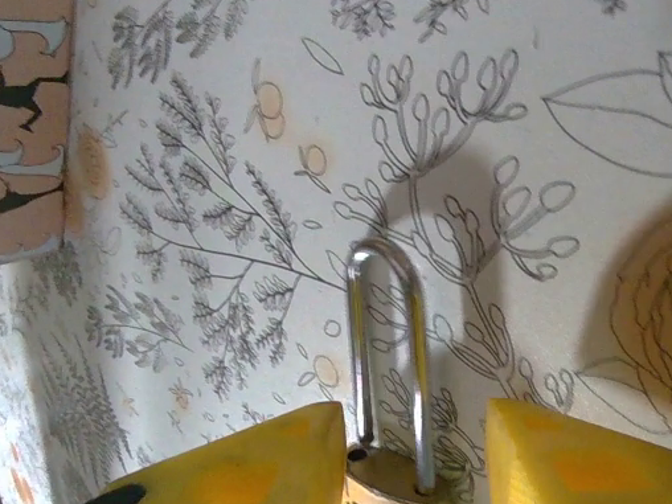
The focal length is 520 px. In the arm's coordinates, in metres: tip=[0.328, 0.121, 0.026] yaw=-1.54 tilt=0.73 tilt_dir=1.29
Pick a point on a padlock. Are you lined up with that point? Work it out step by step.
Padlock: at (394, 499)
Going straight down, the gripper lands at: (464, 388)
Offset right in the image ≈ -0.011 m
Offset up in the image ≈ -0.026 m
Image right, in the arm's axes = (cos(yaw), sin(yaw)) = (cos(-1.54), sin(-1.54)) = (0.031, -1.000)
Image up, in the arm's axes = (-sin(yaw), cos(yaw)) = (1.000, 0.031)
Move = offset right * image right + offset up * image up = -0.011 * (0.031, -1.000) + (-0.026) * (1.000, 0.031) = (-0.026, 0.010) m
Target = tip + move = (0.328, 0.121) + (-0.026, 0.010) = (0.302, 0.131) m
Distance to move = sqrt((-0.026)^2 + 0.010^2) = 0.028 m
Lined up (within 0.02 m)? 0.028 >= 0.02, so no
